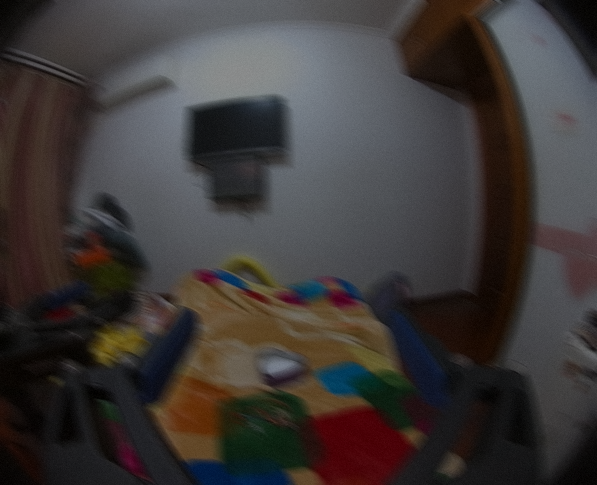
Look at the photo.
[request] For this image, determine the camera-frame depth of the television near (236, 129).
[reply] 1.44m.
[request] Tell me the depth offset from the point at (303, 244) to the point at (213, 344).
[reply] -1.15m.
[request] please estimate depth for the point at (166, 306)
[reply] 1.07m.
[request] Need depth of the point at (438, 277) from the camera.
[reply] 1.73m.
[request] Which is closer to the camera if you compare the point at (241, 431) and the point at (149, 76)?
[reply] The point at (241, 431).
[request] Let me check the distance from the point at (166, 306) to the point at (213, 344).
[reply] 0.71m.
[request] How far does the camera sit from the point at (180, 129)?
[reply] 1.50m.
